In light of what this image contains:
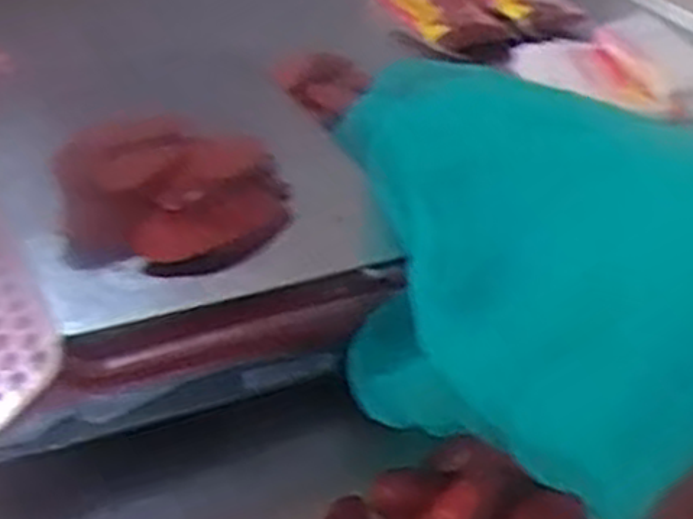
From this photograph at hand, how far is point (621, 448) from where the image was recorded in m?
0.508

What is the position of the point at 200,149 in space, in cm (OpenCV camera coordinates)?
(-9.8, -7.3, 73.0)

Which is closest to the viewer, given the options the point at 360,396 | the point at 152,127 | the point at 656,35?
the point at 360,396

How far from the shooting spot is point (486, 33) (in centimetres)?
123.6

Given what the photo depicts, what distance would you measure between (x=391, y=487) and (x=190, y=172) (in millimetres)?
234

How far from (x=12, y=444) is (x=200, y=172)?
201mm

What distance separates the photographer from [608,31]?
3.933 ft

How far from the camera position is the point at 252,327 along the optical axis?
0.691 metres

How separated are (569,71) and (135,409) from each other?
2.342 ft

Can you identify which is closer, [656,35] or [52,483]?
[52,483]

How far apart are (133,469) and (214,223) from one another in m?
0.162

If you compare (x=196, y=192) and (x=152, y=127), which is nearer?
(x=196, y=192)

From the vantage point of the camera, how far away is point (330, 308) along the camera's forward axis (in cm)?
71.7

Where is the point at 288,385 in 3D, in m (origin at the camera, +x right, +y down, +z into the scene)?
(-0.038, 0.083, 0.719)

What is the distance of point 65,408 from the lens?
2.134 ft

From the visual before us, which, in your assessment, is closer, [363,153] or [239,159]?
[239,159]

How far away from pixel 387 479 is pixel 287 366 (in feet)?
0.340

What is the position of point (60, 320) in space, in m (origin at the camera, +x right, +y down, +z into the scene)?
(-0.165, 0.035, 0.629)

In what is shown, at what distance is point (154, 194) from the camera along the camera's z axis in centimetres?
68.3

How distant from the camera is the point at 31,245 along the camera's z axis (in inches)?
27.45

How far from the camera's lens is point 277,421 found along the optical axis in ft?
2.346

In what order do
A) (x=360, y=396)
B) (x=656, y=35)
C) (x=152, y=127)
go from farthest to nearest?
(x=656, y=35) > (x=152, y=127) > (x=360, y=396)

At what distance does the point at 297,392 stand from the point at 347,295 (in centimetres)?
7.3
